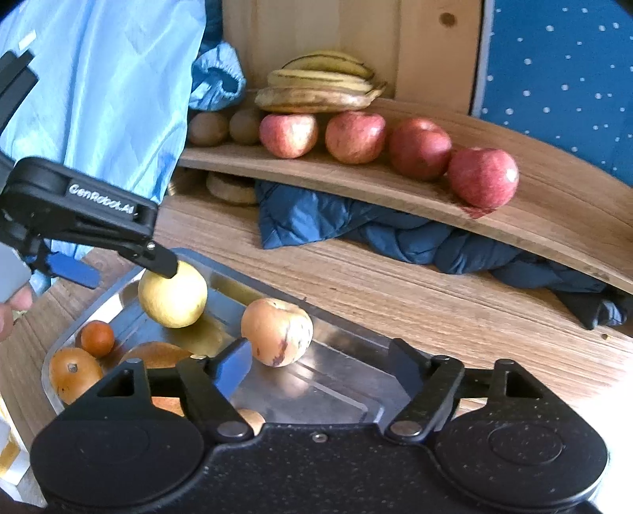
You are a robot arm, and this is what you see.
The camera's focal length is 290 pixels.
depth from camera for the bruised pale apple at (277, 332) ~17.6 cm
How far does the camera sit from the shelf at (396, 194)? ~25.7 cm
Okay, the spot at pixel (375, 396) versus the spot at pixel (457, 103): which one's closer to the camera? the spot at pixel (375, 396)
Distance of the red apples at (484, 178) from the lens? ~21.4 cm
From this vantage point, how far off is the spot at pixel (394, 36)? ~24.3 cm
